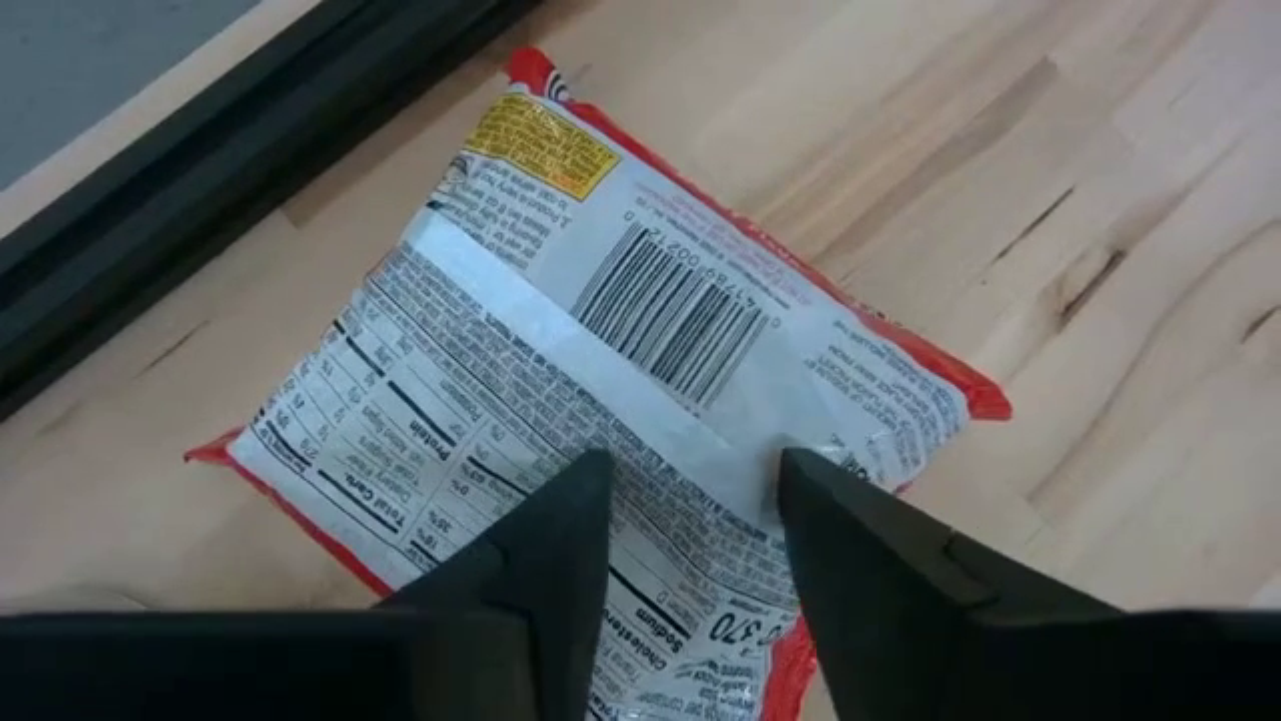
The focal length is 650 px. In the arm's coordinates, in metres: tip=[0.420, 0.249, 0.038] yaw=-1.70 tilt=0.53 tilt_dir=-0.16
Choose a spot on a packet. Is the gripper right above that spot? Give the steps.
Packet: pixel (599, 381)
Where the gripper would land: (704, 480)
Gap right in the image: about -0.017 m
Gap up in the image: about 0.016 m
Image right, in the arm's axes = (cos(yaw), sin(yaw)) = (cos(-1.70), sin(-1.70)) = (-0.129, -0.992)
Image up, in the arm's axes = (-sin(yaw), cos(yaw)) = (0.992, -0.129)
Move = gap right * image right + gap up * image up = -0.017 * (-0.129, -0.992) + 0.016 * (0.992, -0.129) = (0.018, 0.015) m
Goal = tip + move = (0.420, 0.249) + (0.018, 0.015) = (0.438, 0.264) m
Length of the move = sqrt(0.018^2 + 0.015^2) = 0.023 m
Lined up (within 0.02 m)? 0.023 >= 0.02, so no
